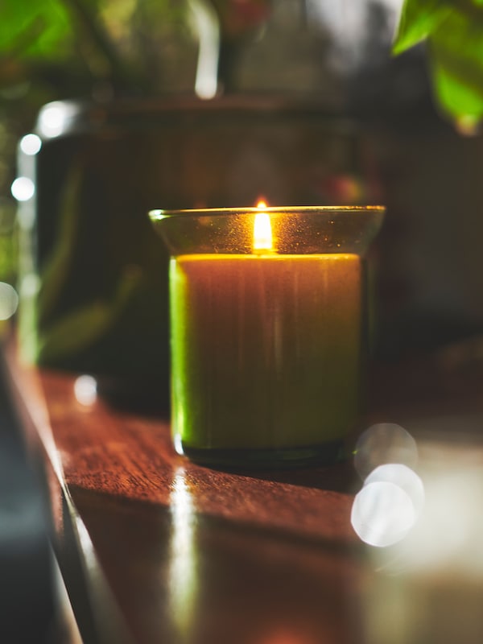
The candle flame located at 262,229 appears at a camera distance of 42 cm.
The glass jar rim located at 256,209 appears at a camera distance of 41 cm.
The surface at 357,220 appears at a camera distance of 43 cm.
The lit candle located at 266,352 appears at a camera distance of 43 cm.
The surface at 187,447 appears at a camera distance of 44 cm.
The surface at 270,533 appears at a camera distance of 36 cm.
